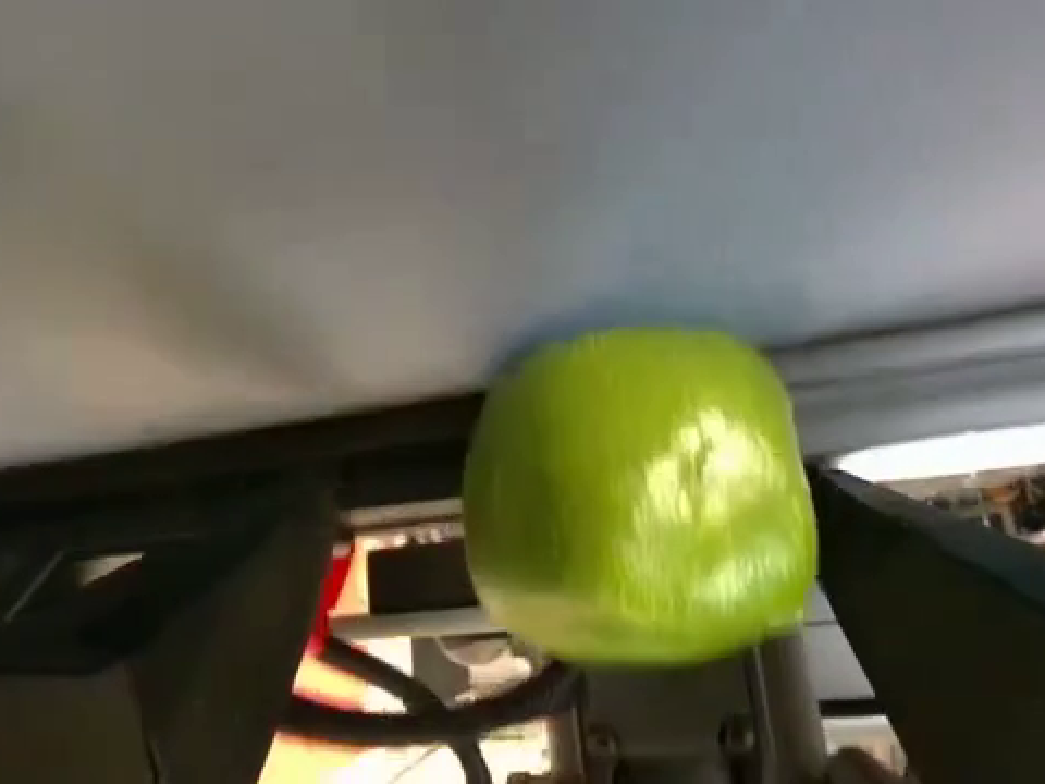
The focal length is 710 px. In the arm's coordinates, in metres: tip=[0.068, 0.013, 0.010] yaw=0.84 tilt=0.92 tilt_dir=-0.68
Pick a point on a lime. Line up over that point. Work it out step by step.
Lime: pixel (634, 495)
Spot straight below the gripper: (576, 344)
Gap right in the image ≈ 0.003 m
Gap up in the image ≈ 0.024 m (as if seen from straight overhead; perspective puts the point's pixel below the landing spot)
Image right, in the arm's axes = (cos(yaw), sin(yaw)) = (cos(0.84), sin(0.84)) = (0.667, 0.745)
Image up, in the arm's axes = (-sin(yaw), cos(yaw)) = (-0.745, 0.667)
Move = gap right · image right + gap up · image up = 0.003 · (0.667, 0.745) + 0.024 · (-0.745, 0.667) = (-0.016, 0.018) m
Target = tip + move = (0.068, 0.013) + (-0.016, 0.018) = (0.052, 0.031) m
Length of the move = √((-0.016)² + 0.018²) = 0.024 m
Already lined up (within 0.02 m)? 0.024 ≥ 0.02, so no
